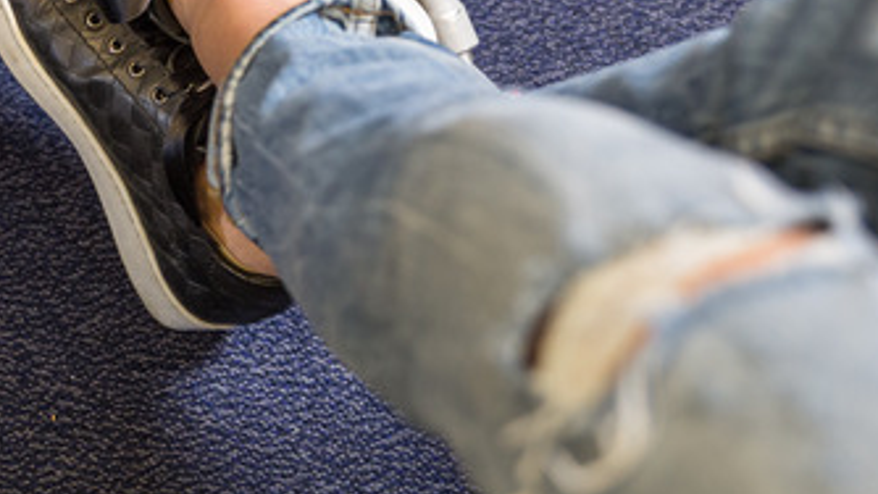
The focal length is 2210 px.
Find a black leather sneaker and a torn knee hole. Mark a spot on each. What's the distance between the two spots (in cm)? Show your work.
Black leather sneaker: pixel (106, 90), depth ≈ 110.3 cm
Torn knee hole: pixel (645, 300), depth ≈ 68.1 cm
Gap across the image ≈ 19.9 cm
Depth gap = 110.3 − 68.1 = 42.2 cm
Total distance = √(gap across the image² + depth gap²) = √(19.9² + 42.2²) = 46.7 cm
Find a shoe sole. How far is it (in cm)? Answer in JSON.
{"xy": [59, 101], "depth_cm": 111.7}
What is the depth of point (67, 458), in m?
1.077
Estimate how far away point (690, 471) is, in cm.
66.6
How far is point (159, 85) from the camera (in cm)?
109.0
